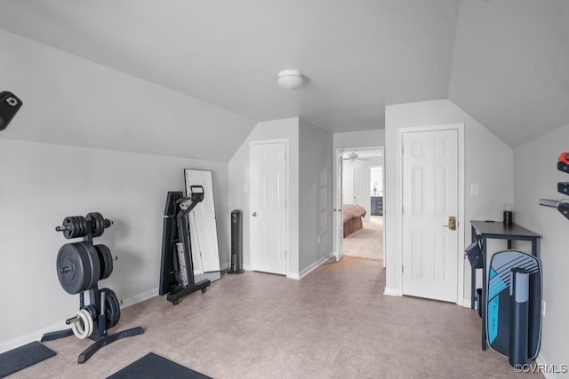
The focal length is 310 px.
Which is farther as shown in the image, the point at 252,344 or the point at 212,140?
the point at 212,140

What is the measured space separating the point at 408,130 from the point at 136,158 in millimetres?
3327

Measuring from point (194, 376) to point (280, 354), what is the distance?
27.3 inches

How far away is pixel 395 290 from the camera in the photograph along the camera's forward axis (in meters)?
3.90

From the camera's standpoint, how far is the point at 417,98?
358 centimetres

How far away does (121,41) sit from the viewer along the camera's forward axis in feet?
7.24

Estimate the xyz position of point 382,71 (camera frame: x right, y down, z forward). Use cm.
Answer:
(89, -107, 278)

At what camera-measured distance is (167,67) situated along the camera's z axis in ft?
8.86

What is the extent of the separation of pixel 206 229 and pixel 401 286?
2.73 m

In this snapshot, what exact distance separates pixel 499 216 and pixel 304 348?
2.59 m

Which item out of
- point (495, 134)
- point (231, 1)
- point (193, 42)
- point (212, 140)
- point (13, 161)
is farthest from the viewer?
point (212, 140)

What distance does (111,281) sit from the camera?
3422 millimetres

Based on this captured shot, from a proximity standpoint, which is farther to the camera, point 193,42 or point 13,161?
point 13,161

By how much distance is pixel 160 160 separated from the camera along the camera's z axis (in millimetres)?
3998

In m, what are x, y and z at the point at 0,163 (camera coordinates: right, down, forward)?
(-2.38, -0.22, 2.58)

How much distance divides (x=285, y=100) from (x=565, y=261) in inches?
115

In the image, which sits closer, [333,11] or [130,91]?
[333,11]

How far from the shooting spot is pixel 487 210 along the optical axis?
11.4 feet

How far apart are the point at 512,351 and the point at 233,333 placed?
229 cm

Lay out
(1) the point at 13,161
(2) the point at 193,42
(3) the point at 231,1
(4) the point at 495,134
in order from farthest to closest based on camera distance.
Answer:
(4) the point at 495,134
(1) the point at 13,161
(2) the point at 193,42
(3) the point at 231,1

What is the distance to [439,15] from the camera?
6.04 feet

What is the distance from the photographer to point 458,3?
171 cm

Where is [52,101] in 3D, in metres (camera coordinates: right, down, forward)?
(-1.94, -0.74, 2.58)
